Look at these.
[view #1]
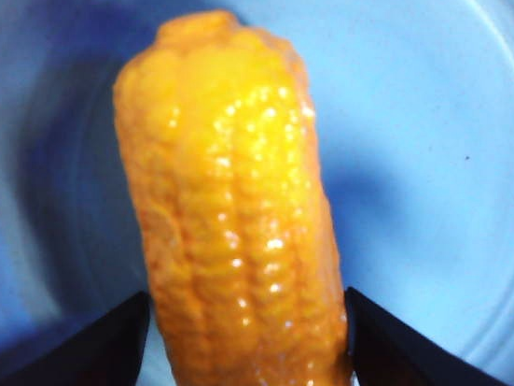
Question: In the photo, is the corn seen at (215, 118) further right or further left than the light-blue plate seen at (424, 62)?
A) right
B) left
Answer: B

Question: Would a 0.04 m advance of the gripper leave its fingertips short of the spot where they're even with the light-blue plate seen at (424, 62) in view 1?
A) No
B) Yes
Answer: A

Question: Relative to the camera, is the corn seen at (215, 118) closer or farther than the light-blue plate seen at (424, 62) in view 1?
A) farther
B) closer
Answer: B

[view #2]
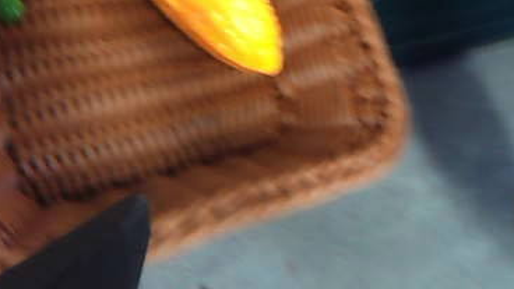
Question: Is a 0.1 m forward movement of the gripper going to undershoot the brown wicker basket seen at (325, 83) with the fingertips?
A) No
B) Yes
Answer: B

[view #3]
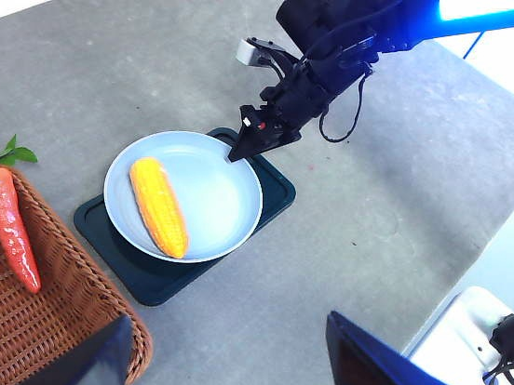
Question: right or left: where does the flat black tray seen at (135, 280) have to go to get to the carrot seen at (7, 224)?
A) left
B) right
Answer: A

